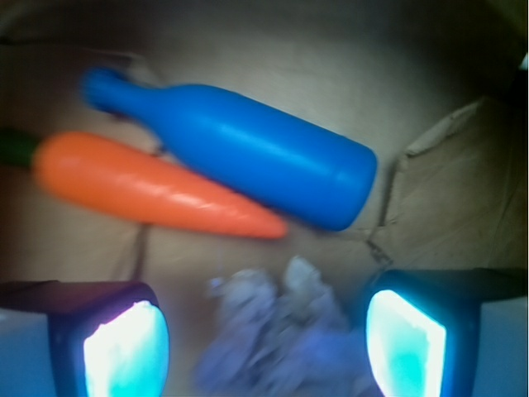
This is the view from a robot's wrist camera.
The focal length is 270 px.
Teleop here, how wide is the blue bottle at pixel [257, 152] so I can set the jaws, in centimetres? A gripper closing on the blue bottle at pixel [257, 152] needs an opening of about 3.1 centimetres.
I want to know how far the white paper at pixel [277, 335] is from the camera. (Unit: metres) Relative to the camera, the white paper at pixel [277, 335] sits at a depth of 0.083 metres.
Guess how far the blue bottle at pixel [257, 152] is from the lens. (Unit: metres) The blue bottle at pixel [257, 152] has a depth from the camera of 0.091 metres.
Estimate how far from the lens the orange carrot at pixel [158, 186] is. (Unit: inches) Seen from the camera, the orange carrot at pixel [158, 186] lies at a depth of 3.7 inches.
